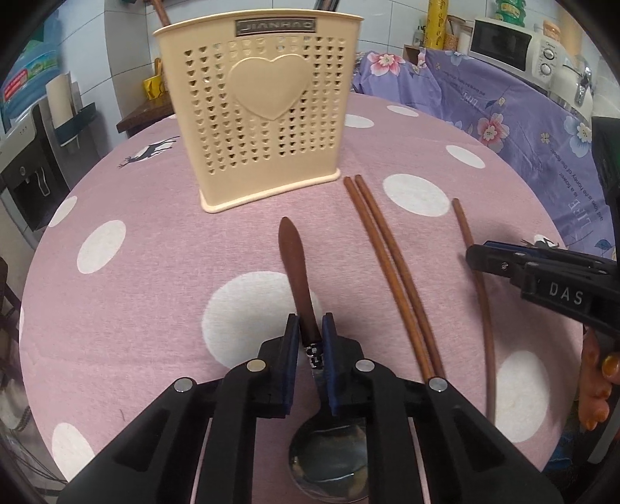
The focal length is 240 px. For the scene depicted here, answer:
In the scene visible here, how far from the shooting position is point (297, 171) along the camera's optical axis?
195 millimetres

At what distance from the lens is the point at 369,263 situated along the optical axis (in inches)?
6.24

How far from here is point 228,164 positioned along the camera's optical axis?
163 millimetres

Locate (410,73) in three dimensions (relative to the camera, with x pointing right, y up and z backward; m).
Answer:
(0.348, 0.645, -0.579)

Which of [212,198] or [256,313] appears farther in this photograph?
[212,198]

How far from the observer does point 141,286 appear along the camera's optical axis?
0.464ft

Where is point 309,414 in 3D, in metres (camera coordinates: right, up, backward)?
(-0.001, -0.076, -0.100)

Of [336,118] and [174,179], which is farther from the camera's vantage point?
[174,179]

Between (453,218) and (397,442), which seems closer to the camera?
(397,442)

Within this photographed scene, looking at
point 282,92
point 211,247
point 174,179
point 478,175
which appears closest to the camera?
point 282,92

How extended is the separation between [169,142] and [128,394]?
1.165 feet

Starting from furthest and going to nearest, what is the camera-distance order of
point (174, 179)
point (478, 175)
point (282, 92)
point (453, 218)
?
point (478, 175) > point (174, 179) > point (453, 218) > point (282, 92)

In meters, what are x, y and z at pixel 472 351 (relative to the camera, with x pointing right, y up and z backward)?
(0.102, -0.057, -0.117)

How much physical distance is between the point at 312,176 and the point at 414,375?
178 millimetres

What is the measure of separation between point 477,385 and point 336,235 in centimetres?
14.4

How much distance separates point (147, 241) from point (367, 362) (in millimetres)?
190

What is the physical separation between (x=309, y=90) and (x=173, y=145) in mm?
260

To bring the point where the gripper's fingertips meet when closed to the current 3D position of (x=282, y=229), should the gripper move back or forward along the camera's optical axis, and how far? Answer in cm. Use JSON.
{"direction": "forward", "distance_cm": 4.3}

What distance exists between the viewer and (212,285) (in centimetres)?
14.5

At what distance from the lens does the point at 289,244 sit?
0.534ft

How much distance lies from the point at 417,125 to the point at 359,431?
1.470 feet

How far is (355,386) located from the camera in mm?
72

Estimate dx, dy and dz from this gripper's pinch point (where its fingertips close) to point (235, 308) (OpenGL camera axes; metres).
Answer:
(-0.045, 0.006, -0.005)

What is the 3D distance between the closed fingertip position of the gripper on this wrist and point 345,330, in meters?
0.02

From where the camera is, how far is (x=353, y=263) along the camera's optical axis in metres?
0.16

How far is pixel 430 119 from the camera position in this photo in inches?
15.41

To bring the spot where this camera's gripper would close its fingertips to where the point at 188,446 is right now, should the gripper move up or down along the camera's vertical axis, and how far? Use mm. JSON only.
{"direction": "down", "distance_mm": 21}
